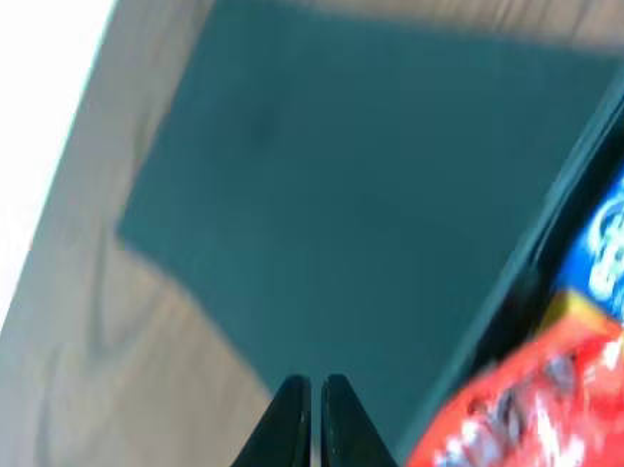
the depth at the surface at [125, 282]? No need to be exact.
33cm
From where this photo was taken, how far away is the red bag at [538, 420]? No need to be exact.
17cm
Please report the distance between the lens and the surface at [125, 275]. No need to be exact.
33cm
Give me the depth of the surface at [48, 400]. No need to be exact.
35cm
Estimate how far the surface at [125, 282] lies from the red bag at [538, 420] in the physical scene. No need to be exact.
27cm
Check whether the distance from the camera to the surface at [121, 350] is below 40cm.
yes
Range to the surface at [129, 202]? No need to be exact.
33cm
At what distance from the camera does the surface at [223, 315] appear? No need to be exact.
27cm
